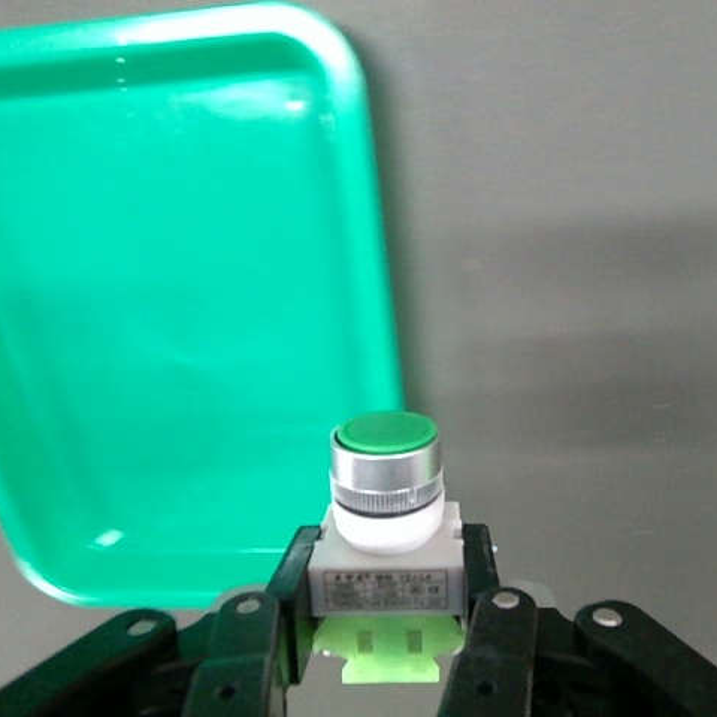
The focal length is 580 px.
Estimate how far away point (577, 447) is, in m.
0.34
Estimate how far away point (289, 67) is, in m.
0.27
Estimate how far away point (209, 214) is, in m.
0.30
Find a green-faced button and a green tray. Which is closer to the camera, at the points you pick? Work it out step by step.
Green-faced button: pixel (390, 432), depth ≈ 14.3 cm
Green tray: pixel (172, 312), depth ≈ 32.4 cm
Depths: 14.3 < 32.4
Answer: green-faced button
